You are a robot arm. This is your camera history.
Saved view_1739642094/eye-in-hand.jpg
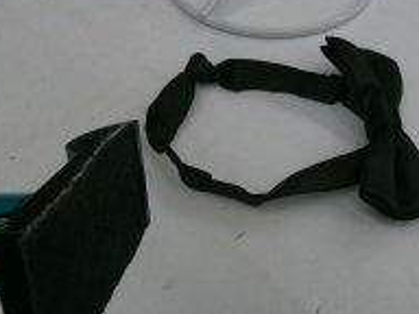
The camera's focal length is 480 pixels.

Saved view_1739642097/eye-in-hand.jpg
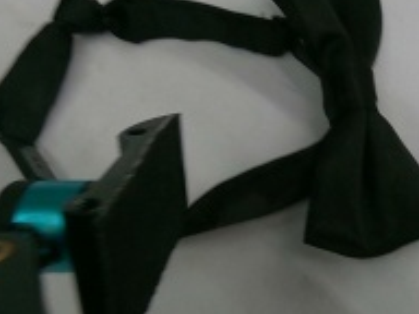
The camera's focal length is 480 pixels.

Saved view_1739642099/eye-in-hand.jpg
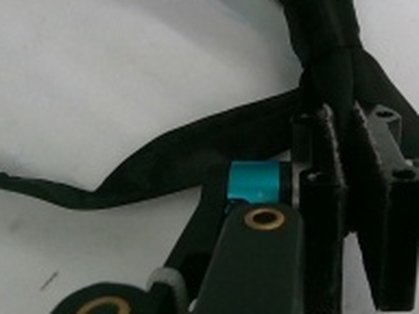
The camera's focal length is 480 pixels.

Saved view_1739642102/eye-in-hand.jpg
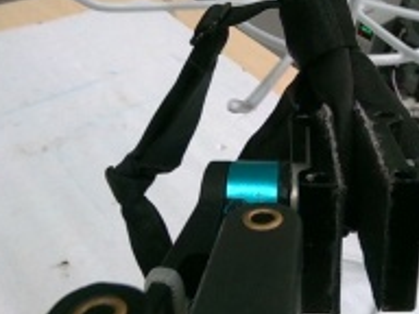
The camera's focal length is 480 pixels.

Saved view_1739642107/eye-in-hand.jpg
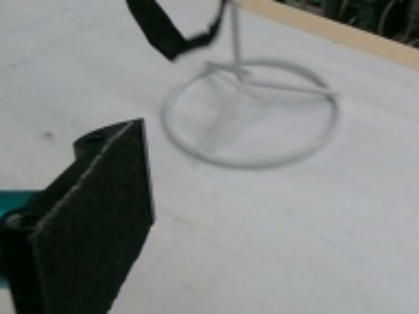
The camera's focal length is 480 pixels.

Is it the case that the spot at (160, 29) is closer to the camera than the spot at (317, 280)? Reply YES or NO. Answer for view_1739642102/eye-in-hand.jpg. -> NO
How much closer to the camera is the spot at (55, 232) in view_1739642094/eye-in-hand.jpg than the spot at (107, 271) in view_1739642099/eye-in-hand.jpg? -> 0.041m
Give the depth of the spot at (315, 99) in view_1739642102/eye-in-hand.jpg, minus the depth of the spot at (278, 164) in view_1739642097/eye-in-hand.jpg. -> -0.040m
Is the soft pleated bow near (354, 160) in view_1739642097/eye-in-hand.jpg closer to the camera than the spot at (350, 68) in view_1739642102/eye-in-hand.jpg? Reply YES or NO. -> NO
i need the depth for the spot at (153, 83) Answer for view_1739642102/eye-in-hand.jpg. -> Around 0.489m
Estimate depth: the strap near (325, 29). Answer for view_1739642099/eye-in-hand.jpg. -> Around 0.092m
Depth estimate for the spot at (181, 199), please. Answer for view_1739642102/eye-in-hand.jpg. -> Around 0.382m
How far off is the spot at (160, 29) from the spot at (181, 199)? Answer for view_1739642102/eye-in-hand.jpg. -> Around 0.263m
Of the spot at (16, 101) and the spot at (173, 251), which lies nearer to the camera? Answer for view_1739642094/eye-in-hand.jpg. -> The spot at (173, 251)
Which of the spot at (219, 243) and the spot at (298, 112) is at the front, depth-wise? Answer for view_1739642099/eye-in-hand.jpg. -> The spot at (219, 243)
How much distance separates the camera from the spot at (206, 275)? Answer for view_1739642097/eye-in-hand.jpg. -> Around 0.139m
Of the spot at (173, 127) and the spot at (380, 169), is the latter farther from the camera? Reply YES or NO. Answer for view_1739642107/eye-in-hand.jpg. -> NO
